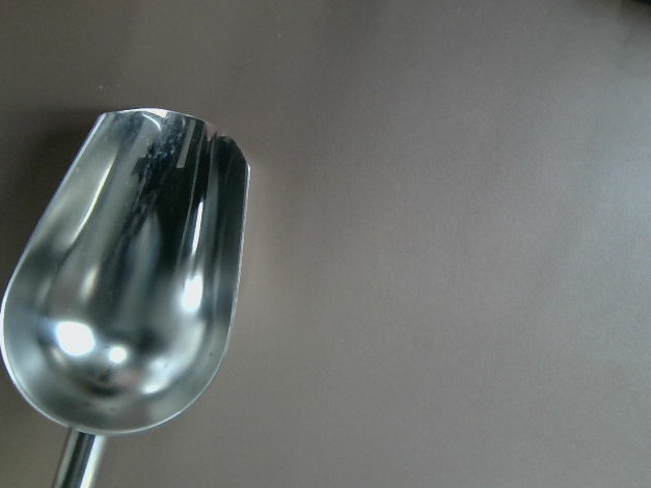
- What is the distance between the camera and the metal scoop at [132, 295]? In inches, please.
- 9.1 inches
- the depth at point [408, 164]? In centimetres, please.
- 25.2 centimetres
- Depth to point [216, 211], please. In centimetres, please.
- 23.5 centimetres
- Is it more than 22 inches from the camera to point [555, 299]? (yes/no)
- No
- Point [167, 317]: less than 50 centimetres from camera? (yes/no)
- Yes
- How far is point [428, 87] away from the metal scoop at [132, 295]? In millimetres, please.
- 179 millimetres
